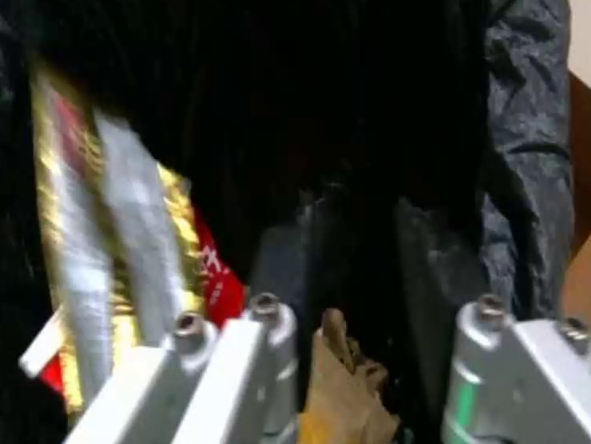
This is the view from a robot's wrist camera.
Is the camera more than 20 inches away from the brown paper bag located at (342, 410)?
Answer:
No
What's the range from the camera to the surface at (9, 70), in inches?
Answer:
It's about 8.0 inches away.
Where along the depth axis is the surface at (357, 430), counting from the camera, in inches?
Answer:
8.0 inches from the camera.
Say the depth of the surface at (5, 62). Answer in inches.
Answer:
About 8.0 inches.
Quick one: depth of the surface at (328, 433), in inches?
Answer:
7.9 inches, roughly.
